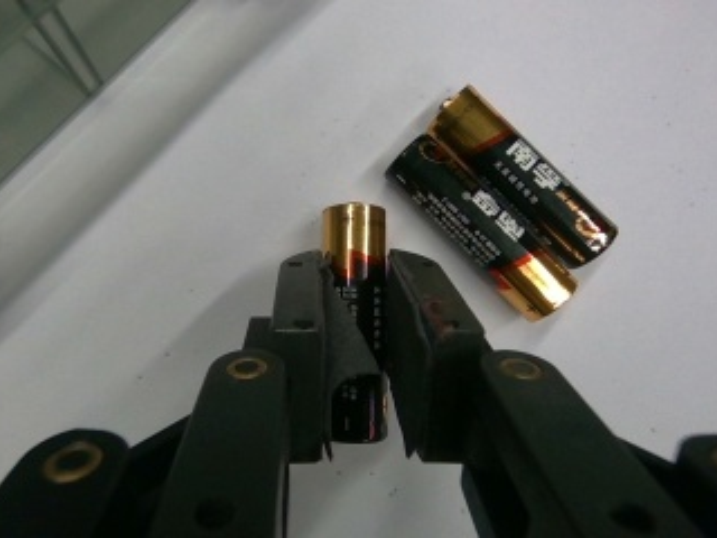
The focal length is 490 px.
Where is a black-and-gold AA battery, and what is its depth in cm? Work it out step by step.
Location: (469, 128)
Edge pixels: (444, 104), (599, 253)
Apparent size = sqrt((599 - 444)^2 + (253 - 104)^2) = 215 px
Real size ≈ 4.8 cm
Distance from the camera = focal length * real size / apparent size = 490 * 4.8 / 215 = 10.9 cm
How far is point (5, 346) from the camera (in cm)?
10.4
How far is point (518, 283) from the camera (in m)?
0.105
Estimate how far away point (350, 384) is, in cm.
8.9
